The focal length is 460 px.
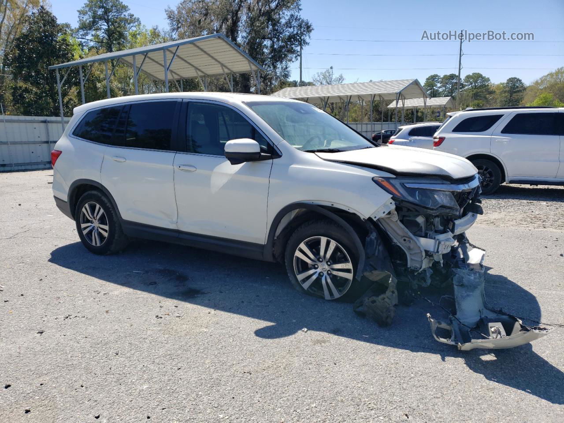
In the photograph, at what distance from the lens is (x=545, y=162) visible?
9648 millimetres

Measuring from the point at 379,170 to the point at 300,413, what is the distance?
209 centimetres

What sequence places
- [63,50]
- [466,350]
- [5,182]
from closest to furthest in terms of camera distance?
[466,350] → [5,182] → [63,50]

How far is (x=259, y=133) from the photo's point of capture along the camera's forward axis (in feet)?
14.5

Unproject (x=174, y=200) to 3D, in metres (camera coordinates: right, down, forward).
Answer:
(-1.14, -0.12, 4.90)

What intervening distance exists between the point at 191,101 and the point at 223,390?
3.16 m

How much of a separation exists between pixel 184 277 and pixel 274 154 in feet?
5.71

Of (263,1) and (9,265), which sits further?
(263,1)

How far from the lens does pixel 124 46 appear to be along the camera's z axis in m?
59.4

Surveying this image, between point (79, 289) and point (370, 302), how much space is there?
9.61 ft

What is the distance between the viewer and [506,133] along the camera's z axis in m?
10.1

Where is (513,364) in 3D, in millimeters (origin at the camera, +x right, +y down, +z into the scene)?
(1586, 1048, 3154)

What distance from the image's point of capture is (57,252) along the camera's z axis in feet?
19.7

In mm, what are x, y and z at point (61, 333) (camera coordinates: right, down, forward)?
(-1778, 984, 3697)

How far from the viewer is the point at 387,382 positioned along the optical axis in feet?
9.68

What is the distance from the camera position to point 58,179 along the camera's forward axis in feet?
19.5

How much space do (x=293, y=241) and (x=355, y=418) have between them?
6.23ft

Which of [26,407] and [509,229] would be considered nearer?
[26,407]

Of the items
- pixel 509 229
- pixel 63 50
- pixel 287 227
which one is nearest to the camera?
pixel 287 227

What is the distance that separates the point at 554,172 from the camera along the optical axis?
9617 millimetres

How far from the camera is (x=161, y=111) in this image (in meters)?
5.15

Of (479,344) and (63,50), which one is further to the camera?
(63,50)

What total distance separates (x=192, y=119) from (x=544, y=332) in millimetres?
3731
